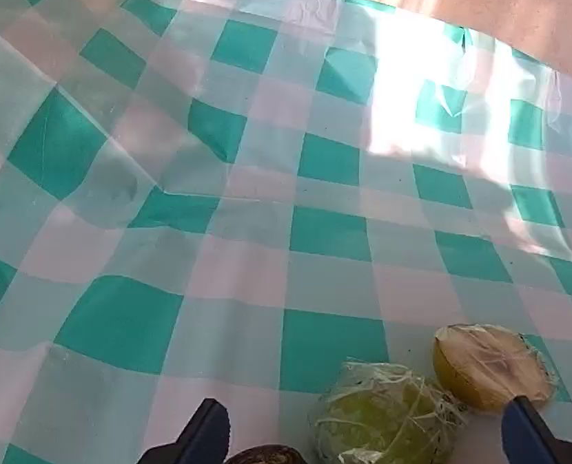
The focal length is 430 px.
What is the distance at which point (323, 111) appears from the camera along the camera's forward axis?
0.416 meters

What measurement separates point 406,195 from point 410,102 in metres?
0.126

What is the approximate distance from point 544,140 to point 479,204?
0.150 meters

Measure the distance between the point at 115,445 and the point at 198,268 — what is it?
0.394 feet

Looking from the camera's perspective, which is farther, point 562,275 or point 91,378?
point 562,275

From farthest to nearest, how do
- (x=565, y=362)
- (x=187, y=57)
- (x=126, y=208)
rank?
(x=187, y=57) → (x=126, y=208) → (x=565, y=362)

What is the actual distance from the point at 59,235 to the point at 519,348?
0.280 meters

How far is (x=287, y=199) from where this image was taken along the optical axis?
0.335 meters

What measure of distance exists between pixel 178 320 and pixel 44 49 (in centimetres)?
20.3

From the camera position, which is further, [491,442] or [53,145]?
[53,145]

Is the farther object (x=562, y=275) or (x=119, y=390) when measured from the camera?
(x=562, y=275)

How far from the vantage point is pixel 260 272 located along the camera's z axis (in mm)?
255

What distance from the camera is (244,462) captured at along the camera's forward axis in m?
0.133

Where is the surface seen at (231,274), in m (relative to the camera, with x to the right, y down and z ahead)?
(-0.032, 0.024, 0.250)

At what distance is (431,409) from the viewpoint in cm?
14.0

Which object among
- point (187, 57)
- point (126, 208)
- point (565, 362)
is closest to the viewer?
point (565, 362)

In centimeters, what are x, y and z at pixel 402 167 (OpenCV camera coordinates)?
(11.4, -6.6, 40.8)

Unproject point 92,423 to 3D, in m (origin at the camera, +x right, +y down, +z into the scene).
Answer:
(-0.086, 0.076, 0.154)

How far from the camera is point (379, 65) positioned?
0.425 metres

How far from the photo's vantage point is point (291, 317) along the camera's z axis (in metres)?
0.226

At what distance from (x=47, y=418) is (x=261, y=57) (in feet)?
1.230

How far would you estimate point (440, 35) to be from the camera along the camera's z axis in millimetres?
418

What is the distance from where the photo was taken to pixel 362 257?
0.936 feet
